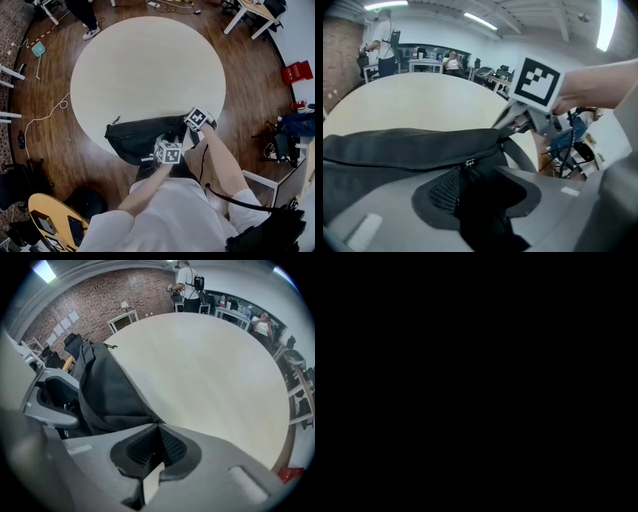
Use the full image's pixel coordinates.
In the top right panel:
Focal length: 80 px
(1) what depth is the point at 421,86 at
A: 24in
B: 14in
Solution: B: 14in
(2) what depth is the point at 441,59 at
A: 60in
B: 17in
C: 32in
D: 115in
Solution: A: 60in
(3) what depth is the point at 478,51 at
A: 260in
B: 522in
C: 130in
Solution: C: 130in
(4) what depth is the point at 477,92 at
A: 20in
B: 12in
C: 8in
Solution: A: 20in
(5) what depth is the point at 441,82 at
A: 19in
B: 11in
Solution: A: 19in
